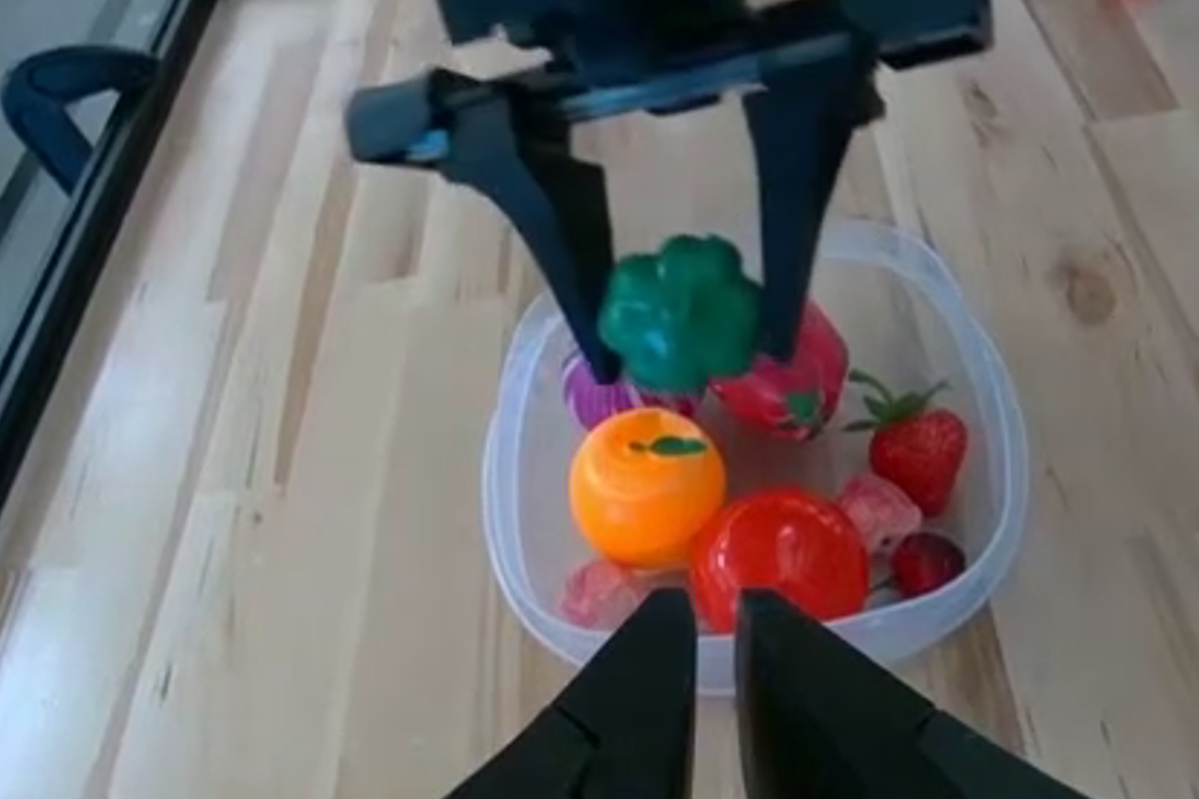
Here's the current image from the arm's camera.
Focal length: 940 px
Operator: If things can only be pushed leftward in the camera's view, which of the orange fruit seen at <650, 487> or the strawberry seen at <919, 450> should be pushed to widen the gap between them? Format: JSON
Robot: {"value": "the orange fruit"}
Operator: If a gripper meant to grasp the rightmost of the strawberry seen at <919, 450> or the orange fruit seen at <650, 487> in the image slipped onto the other one, which did it end up grasping? Format: JSON
Robot: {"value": "the orange fruit"}
